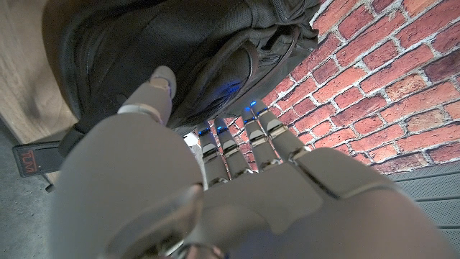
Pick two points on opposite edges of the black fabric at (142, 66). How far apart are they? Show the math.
Actual size ≈ 43.7 cm
Opposite edges: (51, 66), (295, 66)
Size in pixels = 295 - 51 = 244 px
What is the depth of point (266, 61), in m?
0.268
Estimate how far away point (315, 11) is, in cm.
28.7
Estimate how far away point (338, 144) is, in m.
0.761
